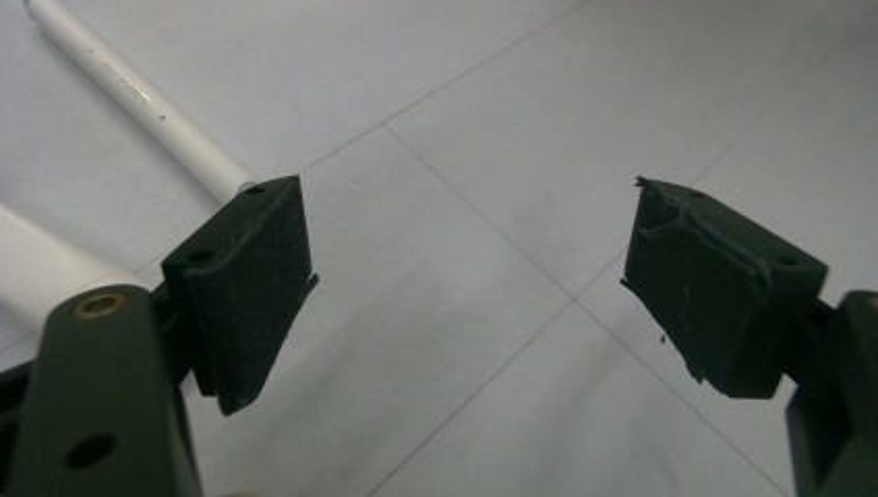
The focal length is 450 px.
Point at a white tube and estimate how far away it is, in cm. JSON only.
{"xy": [195, 150], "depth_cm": 14.3}
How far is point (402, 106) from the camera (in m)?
0.171
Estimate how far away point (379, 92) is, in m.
0.174
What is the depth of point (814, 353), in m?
0.065
